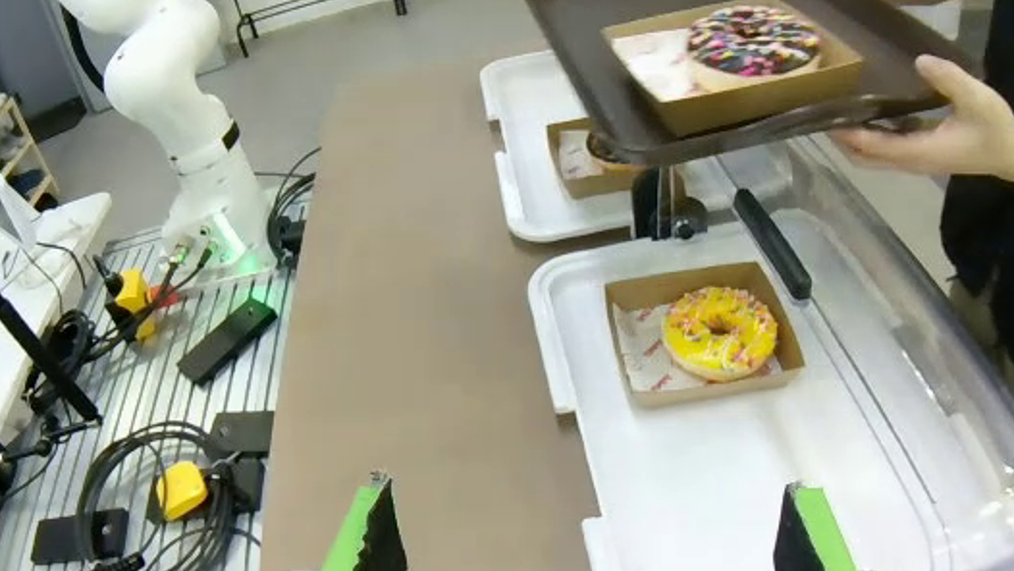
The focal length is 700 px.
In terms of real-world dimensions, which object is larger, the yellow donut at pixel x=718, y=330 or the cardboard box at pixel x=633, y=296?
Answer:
cardboard box
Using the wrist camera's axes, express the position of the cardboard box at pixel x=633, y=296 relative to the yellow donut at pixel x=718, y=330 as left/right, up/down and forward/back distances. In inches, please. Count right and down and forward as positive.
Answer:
(-2.6, -1.2, 2.1)
